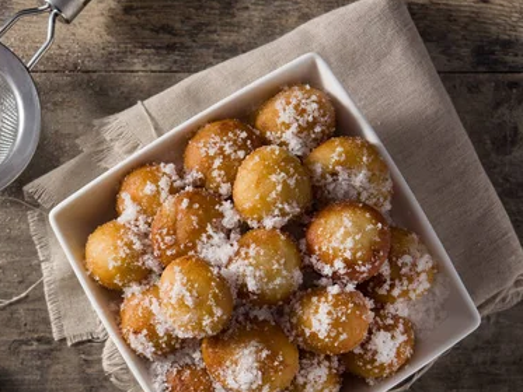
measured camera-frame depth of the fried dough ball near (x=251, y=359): 57 centimetres
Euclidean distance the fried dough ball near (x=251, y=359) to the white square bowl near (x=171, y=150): 11 centimetres
